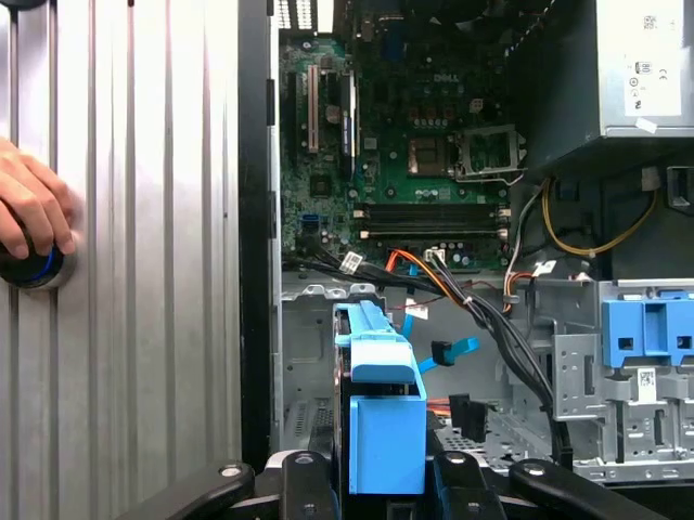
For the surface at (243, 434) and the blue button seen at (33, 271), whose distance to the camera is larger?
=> Of the surface at (243, 434) and the blue button seen at (33, 271), the one farther from the camera is the blue button seen at (33, 271).
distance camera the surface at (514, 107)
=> The scene depth at the surface at (514, 107) is 445 mm.
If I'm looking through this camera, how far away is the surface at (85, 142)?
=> The camera is separated from the surface at (85, 142) by 450 mm.
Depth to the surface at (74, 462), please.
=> From the look of it, the surface at (74, 462) is 438 mm from the camera.
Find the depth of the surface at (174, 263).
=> Looking through the camera, the surface at (174, 263) is about 450 mm away.
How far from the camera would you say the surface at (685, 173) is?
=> From where the picture was taken, the surface at (685, 173) is about 314 mm away.
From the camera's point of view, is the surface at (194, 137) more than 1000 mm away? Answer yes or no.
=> No
